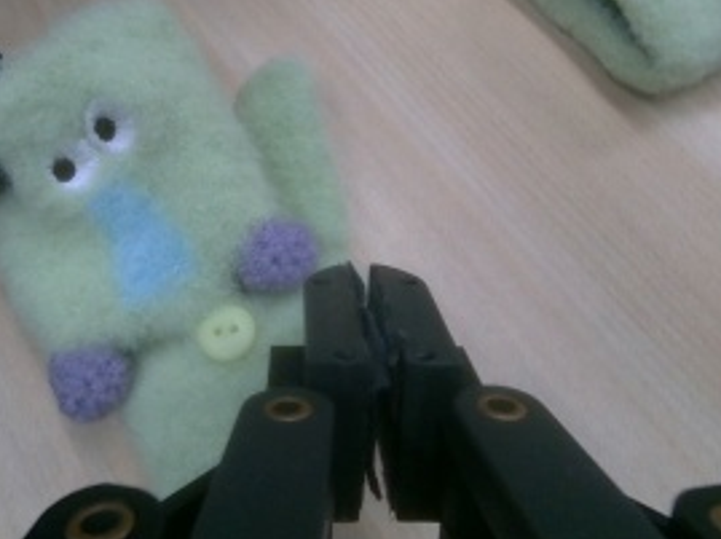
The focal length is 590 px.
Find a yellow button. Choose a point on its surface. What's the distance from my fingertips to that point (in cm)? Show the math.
Where the fingertips would meet: pixel (350, 307), depth: about 11.2 cm
Yellow button: pixel (226, 331), depth: about 11.1 cm
Forward = object depth - fingertip depth = 11.1 - 11.2 = -0.1 cm
Right of the fingertips: about -2.4 cm
Down from the fingertips: about 0.4 cm
Total distance = sqrt(forward^2 + right^2 + down^2) = sqrt((-0.1)^2 + (-2.4)^2 + 0.4^2) = 2.4 cm
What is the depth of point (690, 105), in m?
0.151
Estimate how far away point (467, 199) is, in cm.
14.3
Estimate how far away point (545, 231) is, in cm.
13.9
